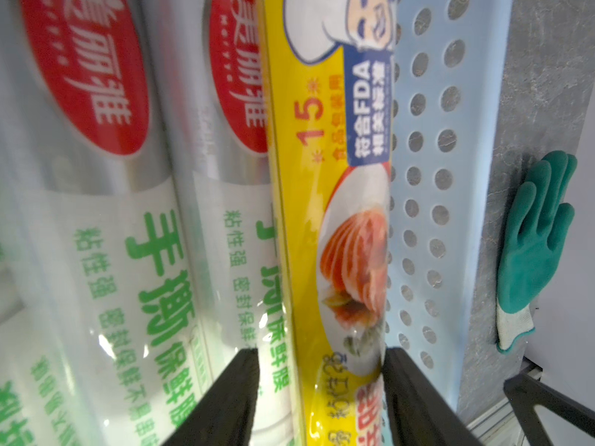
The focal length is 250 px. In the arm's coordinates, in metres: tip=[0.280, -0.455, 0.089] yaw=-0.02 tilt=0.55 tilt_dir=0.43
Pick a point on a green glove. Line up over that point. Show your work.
Green glove: at (538, 219)
Spot straight below the gripper: (315, 361)
Offset right in the image ≈ 0.293 m
Offset up in the image ≈ 0.009 m
Image right, in the arm's axes = (cos(yaw), sin(yaw)) = (cos(-0.02), sin(-0.02)) = (1.000, -0.020)
Image up, in the arm's axes = (-sin(yaw), cos(yaw)) = (0.020, 1.000)
Move = offset right × image right + offset up × image up = 0.293 × (1.000, -0.020) + 0.009 × (0.020, 1.000) = (0.293, 0.003) m
New position = tip + move = (0.280, -0.455) + (0.293, 0.003) = (0.573, -0.452) m
Distance to move = √(0.293² + 0.003²) = 0.293 m
Lined up before the move (within 0.02 m)? 0.293 ≥ 0.02, so no
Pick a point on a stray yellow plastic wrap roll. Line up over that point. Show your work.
Stray yellow plastic wrap roll: at (325, 41)
Spot straight below the gripper: (315, 361)
Offset right in the image ≈ -0.004 m
Offset up in the image ≈ 0.096 m
Image right, in the arm's axes = (cos(yaw), sin(yaw)) = (cos(-0.02), sin(-0.02)) = (1.000, -0.020)
Image up, in the arm's axes = (-sin(yaw), cos(yaw)) = (0.020, 1.000)
Move = offset right × image right + offset up × image up = -0.004 × (1.000, -0.020) + 0.096 × (0.020, 1.000) = (-0.002, 0.096) m
New position = tip + move = (0.280, -0.455) + (-0.002, 0.096) = (0.278, -0.359) m
Distance to move = √((-0.002)² + 0.096²) = 0.096 m
Lined up before the move (within 0.02 m)? 0.096 ≥ 0.02, so no
